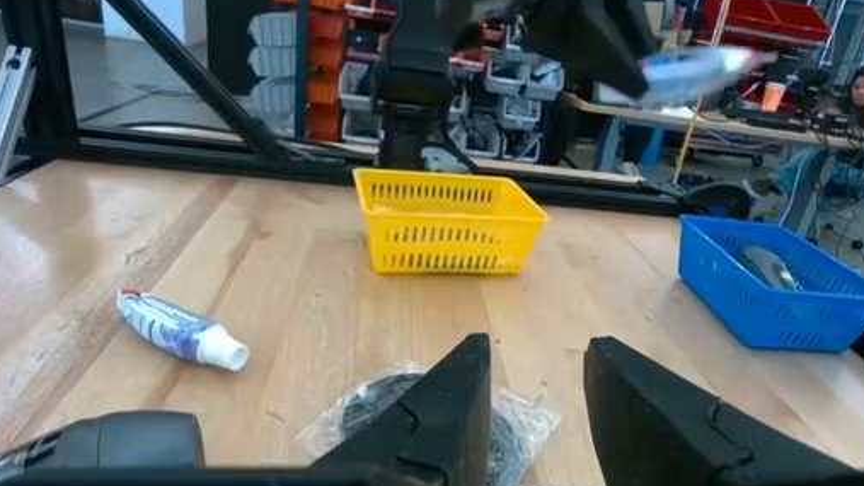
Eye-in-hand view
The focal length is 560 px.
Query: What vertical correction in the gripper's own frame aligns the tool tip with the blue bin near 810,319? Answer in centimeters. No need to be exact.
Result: 13 centimeters down
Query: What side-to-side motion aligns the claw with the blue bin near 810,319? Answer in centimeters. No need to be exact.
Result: 23 centimeters right
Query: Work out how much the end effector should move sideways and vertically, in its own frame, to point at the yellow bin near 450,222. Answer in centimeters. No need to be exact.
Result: 4 centimeters left; 7 centimeters down
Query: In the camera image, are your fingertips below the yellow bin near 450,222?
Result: yes
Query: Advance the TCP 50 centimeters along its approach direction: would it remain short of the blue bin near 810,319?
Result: no
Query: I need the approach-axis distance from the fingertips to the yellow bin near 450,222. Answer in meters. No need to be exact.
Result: 0.32 meters
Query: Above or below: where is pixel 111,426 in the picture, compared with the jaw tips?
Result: below
